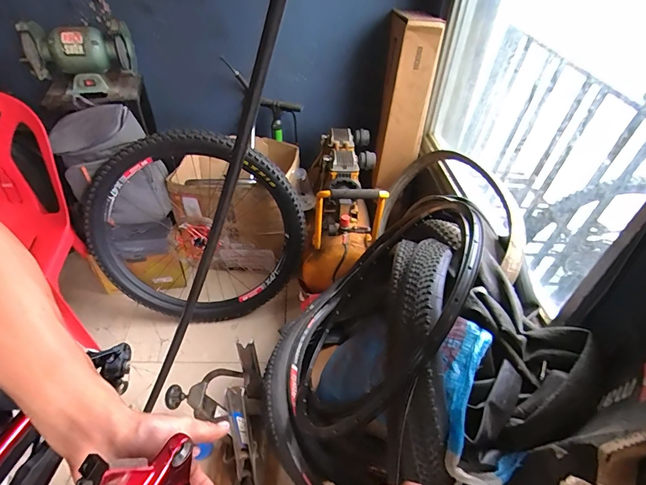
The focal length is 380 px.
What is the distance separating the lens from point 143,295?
139.6 centimetres

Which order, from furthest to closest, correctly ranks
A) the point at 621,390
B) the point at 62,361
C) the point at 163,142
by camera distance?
1. the point at 163,142
2. the point at 621,390
3. the point at 62,361

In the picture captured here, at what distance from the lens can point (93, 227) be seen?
49.11 inches

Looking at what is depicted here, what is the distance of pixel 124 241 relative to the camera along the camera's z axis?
54.17 inches

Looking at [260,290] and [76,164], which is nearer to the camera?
[76,164]

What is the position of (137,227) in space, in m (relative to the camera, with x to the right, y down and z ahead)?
(-0.672, -0.054, 1.372)

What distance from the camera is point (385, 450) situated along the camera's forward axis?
89.6 cm

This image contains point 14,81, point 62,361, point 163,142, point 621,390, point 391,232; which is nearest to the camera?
point 62,361

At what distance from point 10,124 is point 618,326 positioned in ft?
5.276

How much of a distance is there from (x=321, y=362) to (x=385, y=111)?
3.231 ft

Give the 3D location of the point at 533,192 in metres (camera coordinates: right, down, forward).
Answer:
(1.090, -0.260, 1.959)

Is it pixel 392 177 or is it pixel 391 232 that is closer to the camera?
pixel 391 232

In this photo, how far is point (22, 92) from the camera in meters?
1.474

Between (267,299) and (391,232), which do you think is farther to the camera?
(267,299)

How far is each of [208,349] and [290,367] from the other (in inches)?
22.64

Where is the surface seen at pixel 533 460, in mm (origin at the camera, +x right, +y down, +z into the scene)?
(338, 349, 607)

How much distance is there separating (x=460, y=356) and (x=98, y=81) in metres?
1.414

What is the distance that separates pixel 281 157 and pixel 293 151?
57mm

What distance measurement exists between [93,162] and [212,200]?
0.381 meters

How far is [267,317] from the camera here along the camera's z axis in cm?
154.9

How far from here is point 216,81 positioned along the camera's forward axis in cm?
147.2

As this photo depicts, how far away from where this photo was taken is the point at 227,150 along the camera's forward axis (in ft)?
3.868

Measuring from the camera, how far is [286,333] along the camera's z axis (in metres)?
1.152
